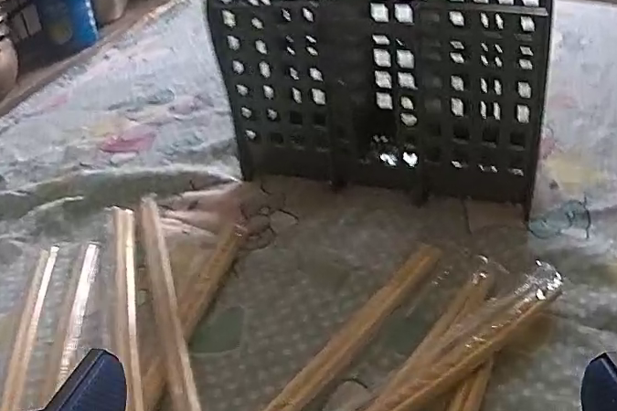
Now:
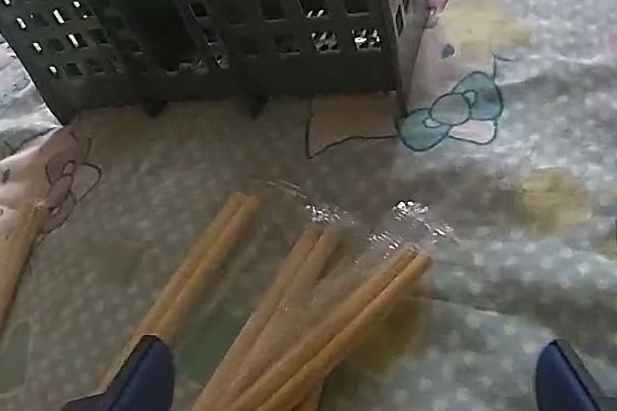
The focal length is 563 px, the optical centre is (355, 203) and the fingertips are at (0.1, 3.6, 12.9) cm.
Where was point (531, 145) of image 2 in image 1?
[610, 244]
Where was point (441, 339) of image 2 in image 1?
[563, 338]
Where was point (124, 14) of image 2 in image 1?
[348, 109]
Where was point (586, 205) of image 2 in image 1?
out of view
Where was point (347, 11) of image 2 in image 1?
[510, 144]
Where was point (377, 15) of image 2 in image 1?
[529, 151]
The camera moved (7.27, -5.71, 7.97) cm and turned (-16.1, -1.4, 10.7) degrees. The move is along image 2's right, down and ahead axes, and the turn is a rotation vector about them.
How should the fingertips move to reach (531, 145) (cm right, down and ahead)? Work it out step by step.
In image 1: (610, 244)
Lens distortion: large, but it has little effect on this depth
With the camera's turn undone = (610, 244) rotated by (16.1, 1.4, -10.7) degrees = (623, 32)
Disparity in y = 32 − 145 = -113 px
Pixels from centre = 32 − 203 = -171 px
Depth = (focal length × move down − pixels from centre × move ahead) / disparity = (563 × (-5.71) − (-171) × 7.97) / (-113) = (-3214.73 − (-1362.87)) / (-113) = -1851.86 / (-113) = 16.4 cm
Right of the camera ≈ 5.3 cm
Down from the camera ≈ -1.8 cm
From the fingertips = (right, down, depth) − fingertips = (5.3, -1.8, 16.4) − (0.1, 3.6, 12.9) = (5.2, -5.4, 3.5) cm
Between the fingers? no
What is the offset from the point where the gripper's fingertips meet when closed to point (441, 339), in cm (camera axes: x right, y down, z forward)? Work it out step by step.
In image 1: (563, 338)
Lens distortion: large, but it has little effect on this depth
With the camera's turn undone = (563, 338) rotated by (16.1, 1.4, -10.7) degrees = (582, 137)
Disparity in y = 137 − 339 = -202 px
Pixels from centre = 137 − 203 = -66 px
Depth = (focal length × move down − pixels from centre × move ahead) / disparity = (563 × (-5.71) − (-66) × 7.97) / (-202) = (-3214.73 − (-526.02)) / (-202) = -2688.71 / (-202) = 13.3 cm
Right of the camera = (x − centre x) × depth / focal length = (441 − 355) × 13.3 / 563 = 2.0 cm
Down from the camera = (y − centre y) × depth / focal length = (339 − 203) × 13.3 / 563 = 3.2 cm
From the fingertips = (right, down, depth) − fingertips = (2.0, 3.2, 13.3) − (0.1, 3.6, 12.9) = (1.9, -0.4, 0.4) cm
Between the fingers? yes
